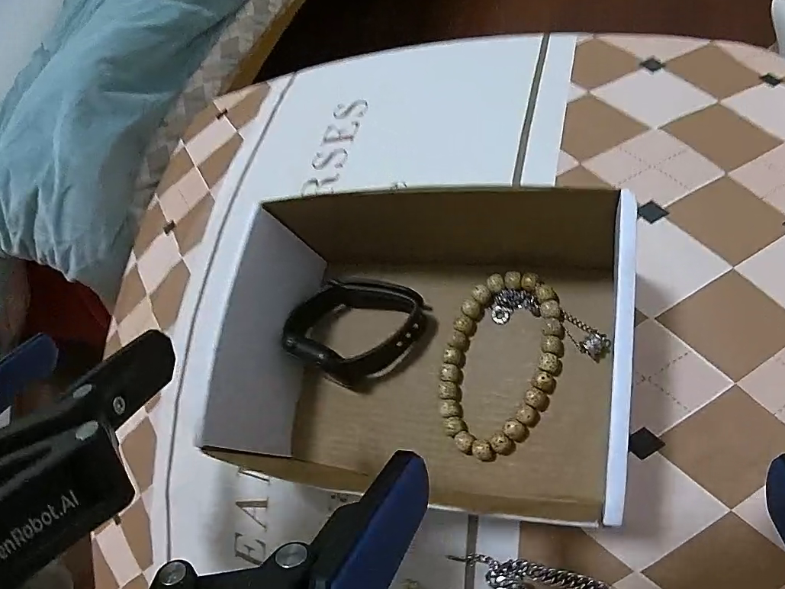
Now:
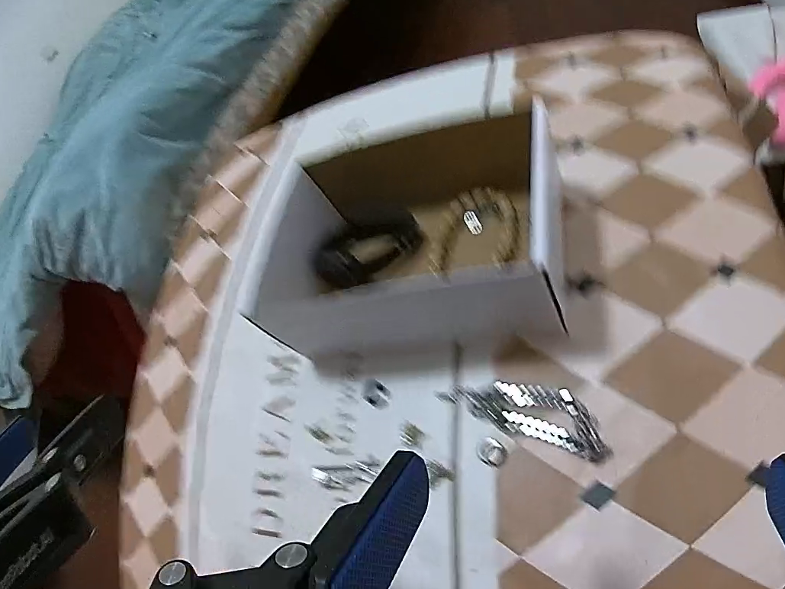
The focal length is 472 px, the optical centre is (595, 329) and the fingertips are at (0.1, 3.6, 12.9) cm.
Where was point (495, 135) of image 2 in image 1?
[551, 212]
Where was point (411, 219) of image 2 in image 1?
[417, 299]
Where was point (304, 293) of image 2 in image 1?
[268, 396]
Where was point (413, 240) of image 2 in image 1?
[419, 330]
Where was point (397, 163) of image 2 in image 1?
[407, 215]
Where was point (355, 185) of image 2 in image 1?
[344, 228]
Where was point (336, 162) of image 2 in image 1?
[318, 201]
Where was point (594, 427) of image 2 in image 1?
out of view
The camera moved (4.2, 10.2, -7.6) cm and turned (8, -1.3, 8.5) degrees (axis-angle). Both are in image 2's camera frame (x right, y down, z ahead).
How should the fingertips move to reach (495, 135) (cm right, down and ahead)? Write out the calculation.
Same point in image 1: (551, 212)
Lens distortion: too large to triangulate
Depth by eye ~ 26.9 cm
Right of the camera ~ -6.2 cm
Down from the camera ~ -12.0 cm
From the fingertips = (right, down, depth) - fingertips = (-6.2, -12.0, 26.9) - (0.1, 3.6, 12.9) = (-6.3, -15.6, 14.0) cm
Between the fingers? no
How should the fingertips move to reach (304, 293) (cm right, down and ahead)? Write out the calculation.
Same point in image 1: (268, 396)
Lens distortion: too large to triangulate
Depth by eye ~ 26.7 cm
Right of the camera ~ -19.2 cm
Down from the camera ~ -2.4 cm
From the fingertips = (right, down, depth) - fingertips = (-19.2, -2.4, 26.7) - (0.1, 3.6, 12.9) = (-19.3, -6.0, 13.8) cm
Between the fingers? no
